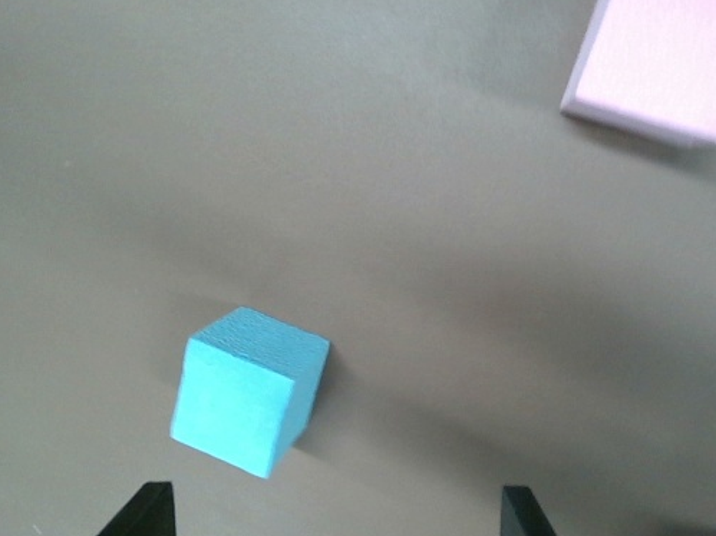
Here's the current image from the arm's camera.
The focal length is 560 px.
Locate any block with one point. [247, 391]
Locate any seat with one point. not in the image
